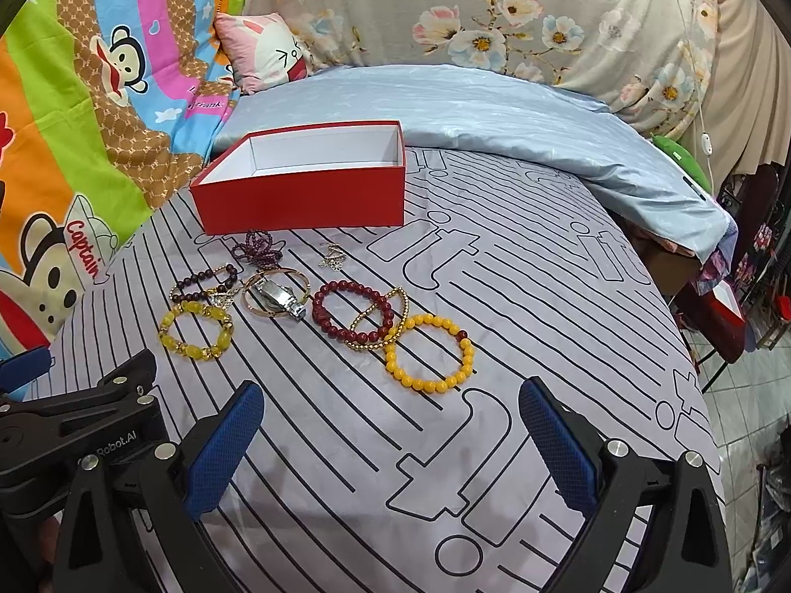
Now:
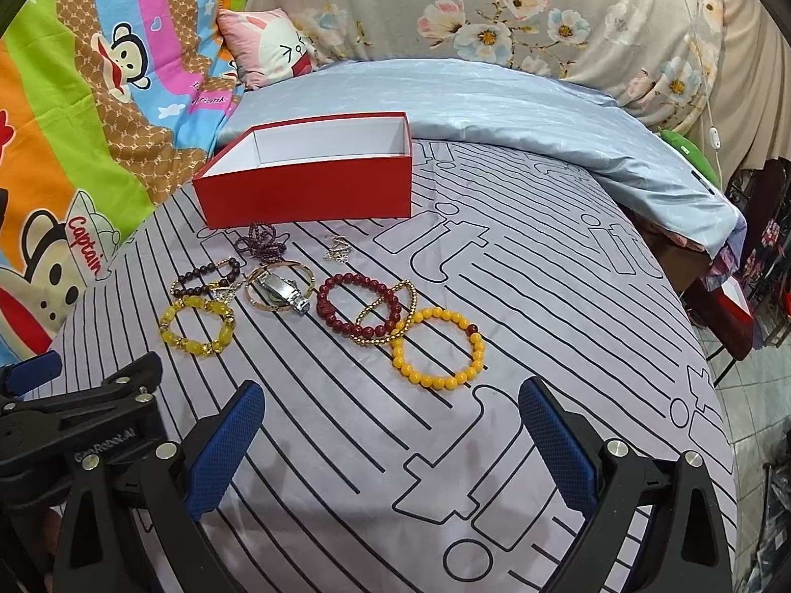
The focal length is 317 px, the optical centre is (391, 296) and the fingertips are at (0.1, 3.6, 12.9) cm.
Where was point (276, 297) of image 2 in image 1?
[273, 303]
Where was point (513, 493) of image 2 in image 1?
[501, 492]
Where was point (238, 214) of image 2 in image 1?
[235, 221]
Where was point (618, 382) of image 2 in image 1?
[604, 386]
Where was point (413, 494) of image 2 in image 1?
[405, 492]
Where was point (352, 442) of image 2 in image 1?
[347, 443]
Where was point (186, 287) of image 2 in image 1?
[184, 293]
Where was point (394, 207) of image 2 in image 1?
[387, 216]
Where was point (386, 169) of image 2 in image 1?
[380, 178]
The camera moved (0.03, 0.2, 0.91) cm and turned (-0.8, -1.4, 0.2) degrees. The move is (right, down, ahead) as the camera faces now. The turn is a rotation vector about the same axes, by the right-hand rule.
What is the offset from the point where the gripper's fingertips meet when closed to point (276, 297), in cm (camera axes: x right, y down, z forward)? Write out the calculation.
Match in image 1: (273, 303)
Lens distortion: small
Corrected for the turn = (273, 303) rotated by (0.8, 1.4, -0.2) degrees = (282, 299)
Parallax in x = 282 - 276 = 6 px, too small to triangulate
Estimated depth: about 23.3 cm
Right of the camera: about -8.9 cm
Down from the camera: about 0.1 cm
Offset = (right, down, depth) - fingertips = (-8.9, 0.1, 23.3) - (0.1, 3.6, 12.9) = (-9.0, -3.5, 10.4) cm
Would the fingertips close on that exact spot? no
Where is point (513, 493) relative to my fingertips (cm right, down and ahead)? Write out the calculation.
Match in image 1: (501, 492)
Lens distortion: too large to triangulate
Estimated depth: about 13.8 cm
Right of the camera: about 6.6 cm
Down from the camera: about 10.7 cm
Offset = (right, down, depth) - fingertips = (6.6, 10.7, 13.8) - (0.1, 3.6, 12.9) = (6.5, 7.1, 0.9) cm
Would the fingertips close on that exact spot? no
